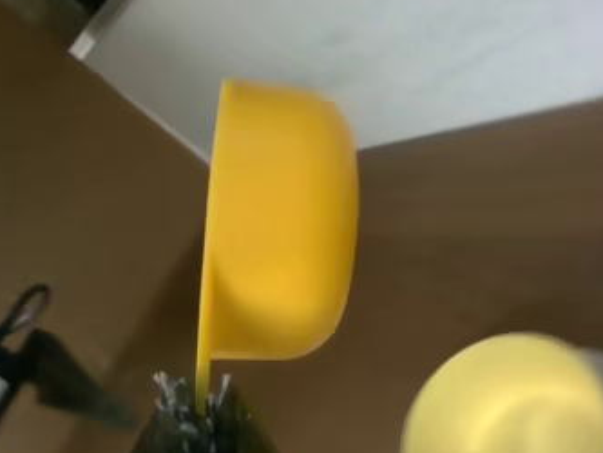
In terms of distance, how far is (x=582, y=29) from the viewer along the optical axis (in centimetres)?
51.3

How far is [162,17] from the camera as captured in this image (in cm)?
77.7

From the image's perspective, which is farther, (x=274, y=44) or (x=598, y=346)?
(x=274, y=44)

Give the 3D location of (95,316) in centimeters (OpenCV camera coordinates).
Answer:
(-35.8, 15.6, 98.8)

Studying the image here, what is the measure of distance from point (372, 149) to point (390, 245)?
19.6 centimetres

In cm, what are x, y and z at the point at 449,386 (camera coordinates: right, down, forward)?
(9.1, 10.0, 39.2)

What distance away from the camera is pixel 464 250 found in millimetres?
573

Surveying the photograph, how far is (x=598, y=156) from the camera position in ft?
1.734

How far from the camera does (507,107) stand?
633mm

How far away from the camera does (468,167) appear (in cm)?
64.1

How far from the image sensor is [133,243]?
103.4 cm

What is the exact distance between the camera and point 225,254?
0.321ft

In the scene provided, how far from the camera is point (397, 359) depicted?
1.803 ft

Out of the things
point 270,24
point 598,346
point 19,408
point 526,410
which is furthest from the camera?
point 19,408

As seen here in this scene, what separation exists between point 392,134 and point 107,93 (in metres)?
0.555

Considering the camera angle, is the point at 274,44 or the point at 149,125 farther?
the point at 149,125

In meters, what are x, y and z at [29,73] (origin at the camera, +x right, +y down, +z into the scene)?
(-0.472, -0.267, 0.956)

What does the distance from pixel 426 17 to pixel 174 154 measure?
641 mm

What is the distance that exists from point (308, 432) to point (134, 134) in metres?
0.685

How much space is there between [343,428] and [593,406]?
0.786 feet

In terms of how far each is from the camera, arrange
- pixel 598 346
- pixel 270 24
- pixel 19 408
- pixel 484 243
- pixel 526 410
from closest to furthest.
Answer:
pixel 526 410 → pixel 598 346 → pixel 484 243 → pixel 270 24 → pixel 19 408

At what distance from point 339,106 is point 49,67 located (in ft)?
1.801

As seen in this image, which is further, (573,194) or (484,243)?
(484,243)
